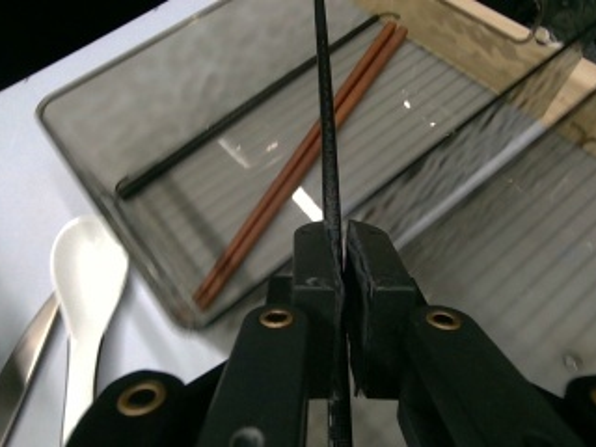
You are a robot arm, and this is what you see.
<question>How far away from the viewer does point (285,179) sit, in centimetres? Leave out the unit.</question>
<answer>25.1</answer>
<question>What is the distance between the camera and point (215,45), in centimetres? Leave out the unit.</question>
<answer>24.7</answer>
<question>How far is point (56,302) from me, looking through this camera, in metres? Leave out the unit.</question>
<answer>0.228</answer>
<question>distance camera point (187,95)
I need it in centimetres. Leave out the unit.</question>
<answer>25.9</answer>
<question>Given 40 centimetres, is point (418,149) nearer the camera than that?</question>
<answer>yes</answer>
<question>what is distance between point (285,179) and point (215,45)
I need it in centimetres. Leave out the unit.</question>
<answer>9.3</answer>
